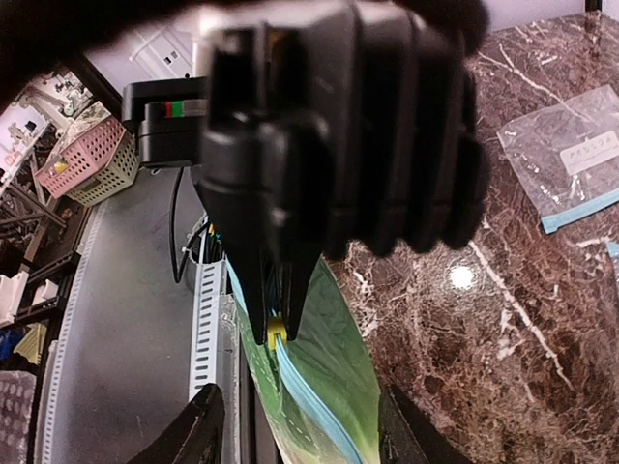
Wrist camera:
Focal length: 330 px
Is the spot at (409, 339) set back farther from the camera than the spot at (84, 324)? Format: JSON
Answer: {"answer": false}
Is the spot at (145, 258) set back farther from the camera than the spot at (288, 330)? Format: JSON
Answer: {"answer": true}
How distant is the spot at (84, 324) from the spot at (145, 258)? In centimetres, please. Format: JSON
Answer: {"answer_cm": 17.8}
